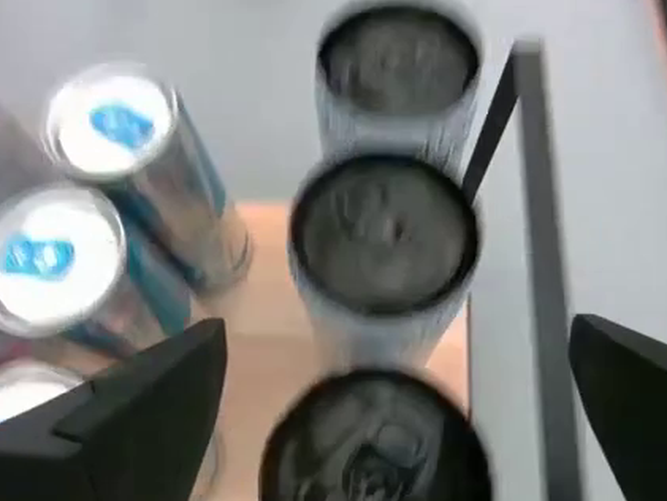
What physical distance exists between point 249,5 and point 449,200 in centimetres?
37.4

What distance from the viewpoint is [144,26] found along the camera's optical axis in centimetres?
43.9

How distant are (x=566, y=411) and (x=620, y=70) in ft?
1.194

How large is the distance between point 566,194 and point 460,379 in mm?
173

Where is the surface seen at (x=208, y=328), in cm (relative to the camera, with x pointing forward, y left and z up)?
(9.5, 2.3, -1.5)

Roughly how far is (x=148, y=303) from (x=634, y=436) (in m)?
0.161

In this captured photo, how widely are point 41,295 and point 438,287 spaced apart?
0.127 metres

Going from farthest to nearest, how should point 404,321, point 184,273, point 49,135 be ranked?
point 184,273 > point 49,135 > point 404,321

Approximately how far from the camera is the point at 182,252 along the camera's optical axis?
24.6cm

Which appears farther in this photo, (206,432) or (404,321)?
(404,321)

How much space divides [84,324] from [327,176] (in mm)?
93

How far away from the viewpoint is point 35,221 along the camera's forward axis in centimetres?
17.6

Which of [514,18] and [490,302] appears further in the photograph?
[514,18]

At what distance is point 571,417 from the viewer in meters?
0.144

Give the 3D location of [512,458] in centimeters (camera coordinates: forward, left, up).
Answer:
(29.9, -10.5, -12.3)

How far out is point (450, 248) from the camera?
143 millimetres

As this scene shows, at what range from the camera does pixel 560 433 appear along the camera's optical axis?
14.2cm

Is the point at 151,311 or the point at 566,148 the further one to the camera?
the point at 566,148

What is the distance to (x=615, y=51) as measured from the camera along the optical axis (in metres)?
0.414

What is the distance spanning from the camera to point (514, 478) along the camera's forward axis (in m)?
0.295

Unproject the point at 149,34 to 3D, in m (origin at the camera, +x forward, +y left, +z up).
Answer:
(0.435, 0.157, 0.185)

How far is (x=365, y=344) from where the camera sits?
6.01 inches

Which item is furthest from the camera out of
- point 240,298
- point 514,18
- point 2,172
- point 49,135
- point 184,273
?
point 514,18
